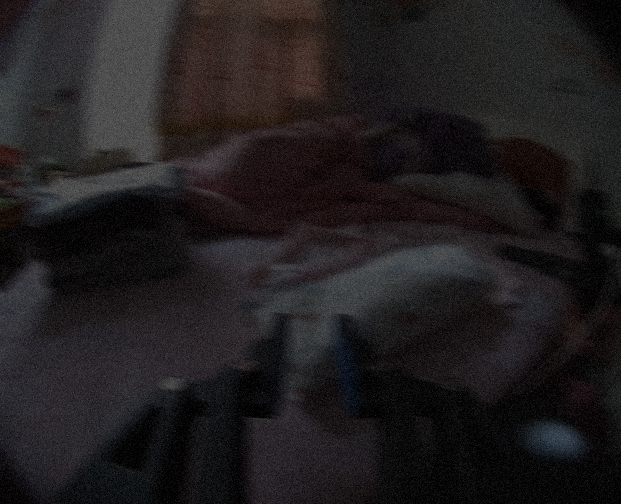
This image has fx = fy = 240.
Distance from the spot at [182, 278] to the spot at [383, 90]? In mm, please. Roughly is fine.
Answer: 1949
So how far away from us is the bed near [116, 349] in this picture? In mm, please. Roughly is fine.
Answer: 176
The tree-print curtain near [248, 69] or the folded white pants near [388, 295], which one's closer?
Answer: folded white pants
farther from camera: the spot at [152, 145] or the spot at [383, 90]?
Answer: spot at [383, 90]
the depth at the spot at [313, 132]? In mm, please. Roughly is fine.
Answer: 597
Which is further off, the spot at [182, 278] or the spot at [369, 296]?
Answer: spot at [182, 278]
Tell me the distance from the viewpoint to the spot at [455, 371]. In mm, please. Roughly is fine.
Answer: 172
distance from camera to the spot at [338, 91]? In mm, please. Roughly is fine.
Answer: 1357
